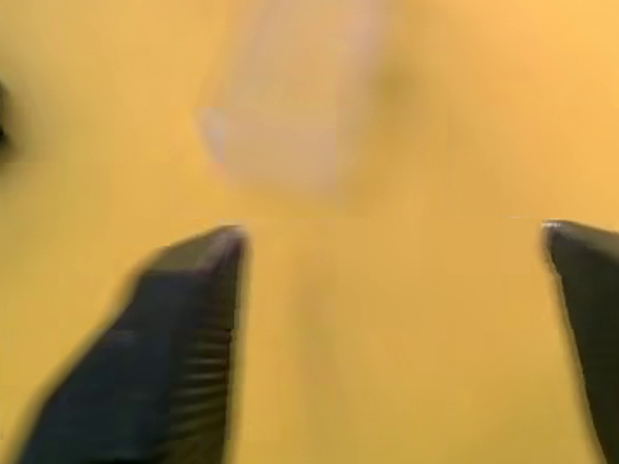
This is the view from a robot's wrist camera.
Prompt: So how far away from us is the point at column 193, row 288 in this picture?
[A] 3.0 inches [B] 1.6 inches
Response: A

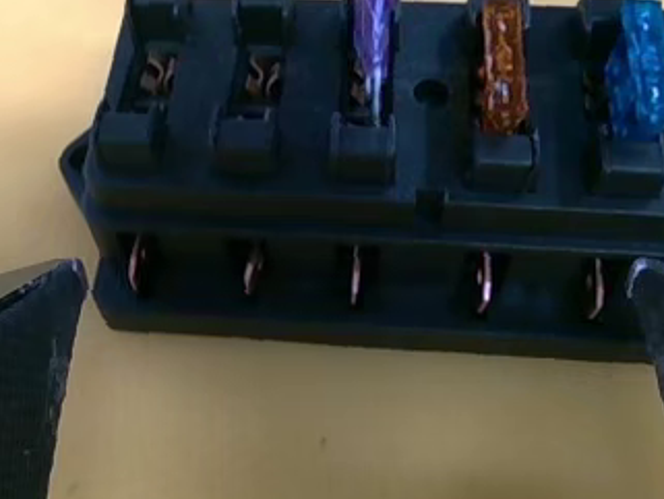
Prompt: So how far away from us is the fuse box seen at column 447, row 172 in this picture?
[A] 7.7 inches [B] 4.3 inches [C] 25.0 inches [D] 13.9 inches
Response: B

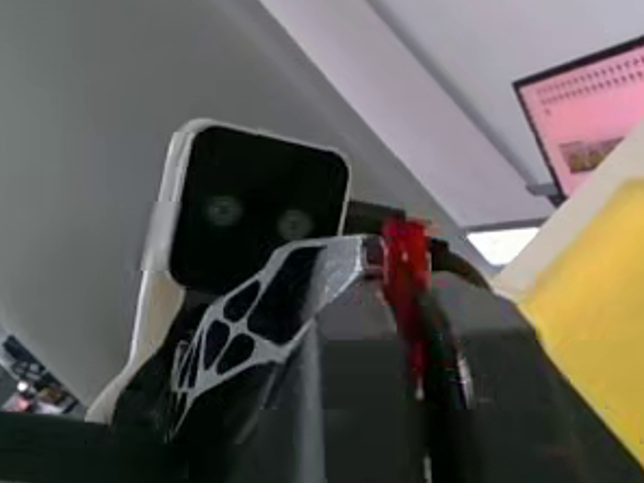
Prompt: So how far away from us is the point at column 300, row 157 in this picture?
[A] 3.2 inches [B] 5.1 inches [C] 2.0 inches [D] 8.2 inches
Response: D

